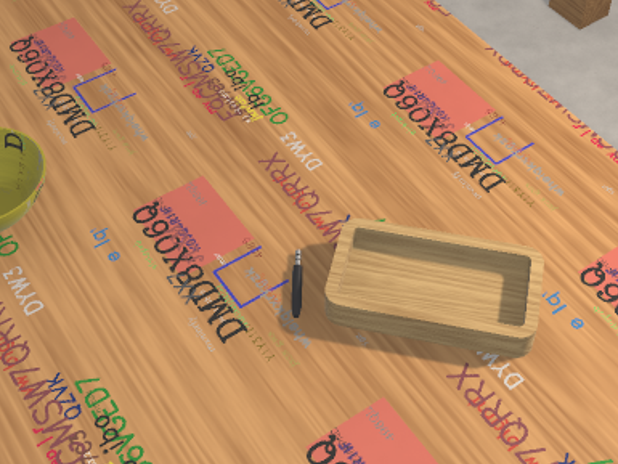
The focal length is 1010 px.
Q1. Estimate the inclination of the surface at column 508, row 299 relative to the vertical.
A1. Around 90 degrees.

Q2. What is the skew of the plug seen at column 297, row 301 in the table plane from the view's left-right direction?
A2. Around 89 degrees.

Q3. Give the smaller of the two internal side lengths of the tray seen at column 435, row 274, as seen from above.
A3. Around 2.2 in.

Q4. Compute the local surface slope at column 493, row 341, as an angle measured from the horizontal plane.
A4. Around 89 degrees.

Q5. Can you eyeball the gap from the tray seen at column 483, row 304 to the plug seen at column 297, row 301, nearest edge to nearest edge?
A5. Around 0.6 in.

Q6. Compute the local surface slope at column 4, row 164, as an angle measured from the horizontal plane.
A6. Around 54 degrees.

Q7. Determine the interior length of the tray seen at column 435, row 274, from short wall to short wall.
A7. Around 4.6 in.

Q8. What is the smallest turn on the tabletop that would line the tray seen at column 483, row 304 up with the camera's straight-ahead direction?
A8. Around 75 degrees.

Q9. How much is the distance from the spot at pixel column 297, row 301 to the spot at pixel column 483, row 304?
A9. Around 4.7 in.

